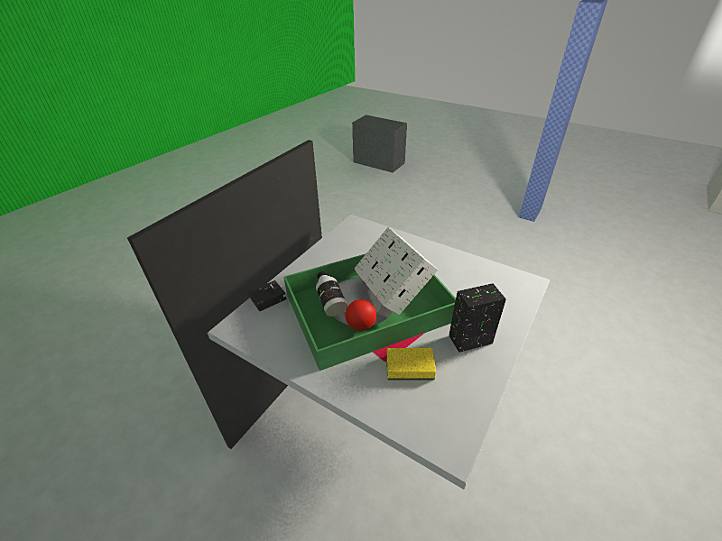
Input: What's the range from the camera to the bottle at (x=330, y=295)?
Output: about 1069mm
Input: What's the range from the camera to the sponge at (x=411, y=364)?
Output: about 953mm
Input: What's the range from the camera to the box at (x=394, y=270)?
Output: about 1063mm
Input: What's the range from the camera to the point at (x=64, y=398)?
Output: about 1891mm
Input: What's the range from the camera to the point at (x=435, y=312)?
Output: about 1036mm
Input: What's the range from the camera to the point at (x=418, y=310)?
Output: about 1134mm
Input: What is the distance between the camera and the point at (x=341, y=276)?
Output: about 1234mm
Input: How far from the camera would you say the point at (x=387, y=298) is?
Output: about 1037mm
